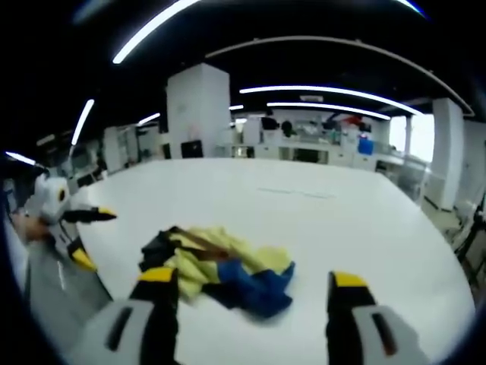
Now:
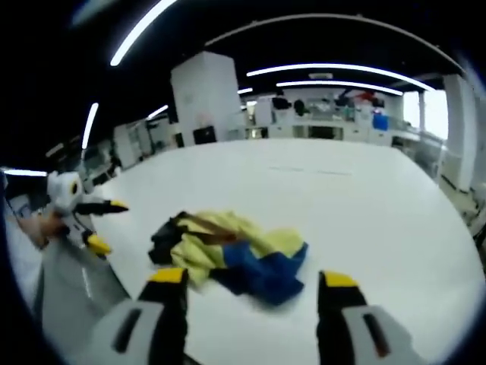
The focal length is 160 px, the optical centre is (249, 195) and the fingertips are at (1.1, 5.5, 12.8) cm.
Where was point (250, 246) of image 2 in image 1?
[242, 263]
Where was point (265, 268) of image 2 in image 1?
[257, 284]
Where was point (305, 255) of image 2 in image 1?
[293, 273]
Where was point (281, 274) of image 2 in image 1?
[271, 289]
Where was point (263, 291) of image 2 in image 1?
[256, 305]
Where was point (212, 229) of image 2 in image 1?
[203, 245]
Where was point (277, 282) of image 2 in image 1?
[268, 297]
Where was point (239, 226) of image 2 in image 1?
[230, 244]
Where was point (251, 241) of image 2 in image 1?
[243, 258]
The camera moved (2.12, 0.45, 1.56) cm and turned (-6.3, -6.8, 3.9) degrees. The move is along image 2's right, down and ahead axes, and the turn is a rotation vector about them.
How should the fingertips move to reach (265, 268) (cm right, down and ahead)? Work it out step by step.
In image 1: (257, 284)
Lens distortion: large, but it mostly cancels out here
With the camera's turn undone = (257, 284) rotated by (6.3, 6.8, -3.9) degrees = (281, 262)
Shift in x = 281 - 265 = 16 px
Pixels from centre = 281 - 249 = 32 px
Depth = (focal length × move right - pixels from centre × move ahead) / shift = (160 × 2.12 - 32 × 1.56) / 16 = (339.2 - 49.92) / 16 = 289.28 / 16 = 18.1 cm
Right of the camera ≈ 1.9 cm
Down from the camera ≈ 8.9 cm
Offset = (right, down, depth) - fingertips = (1.9, 8.9, 18.1) - (1.1, 5.5, 12.8) = (0.8, 3.4, 5.3) cm
Would closing now pinch that exact spot? no
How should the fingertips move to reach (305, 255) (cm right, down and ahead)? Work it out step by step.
In image 1: (293, 273)
Lens distortion: large, but it mostly cancels out here
With the camera's turn undone = (293, 273) rotated by (6.3, 6.8, -3.9) degrees = (316, 251)
Shift in x = 316 - 305 = 11 px
Pixels from centre = 316 - 249 = 67 px
Depth = (focal length × move right - pixels from centre × move ahead) / shift = (160 × 2.12 - 67 × 1.56) / 11 = (339.2 - 104.52) / 11 = 234.68 / 11 = 21.3 cm
Right of the camera ≈ 8.2 cm
Down from the camera ≈ 8.7 cm
Offset = (right, down, depth) - fingertips = (8.2, 8.7, 21.3) - (1.1, 5.5, 12.8) = (7.1, 3.2, 8.5) cm
Would closing now pinch that exact spot? no
